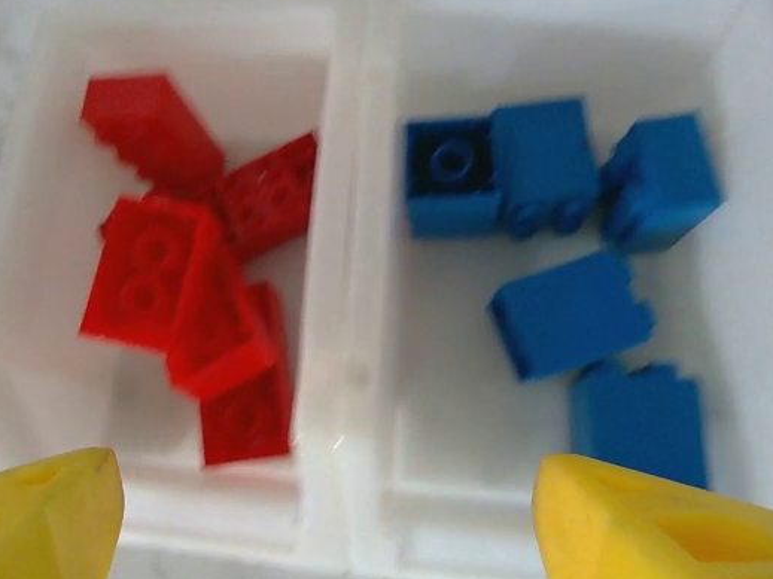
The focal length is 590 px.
As seen in the frame, on which horizontal side of the fingertips is the red legos at pixel (191, 282)?
left
In this shot, which object is closer to the gripper's fingertips, the blue legos at pixel (578, 267) or the containers at pixel (355, 192)?
the containers
Does a 0.04 m forward stroke of the gripper leave the fingertips short of the red legos at pixel (191, 282)? True or false?
true
To be placed on the red legos at pixel (191, 282), does the containers at pixel (355, 192) have to go down or up in the frame?
down
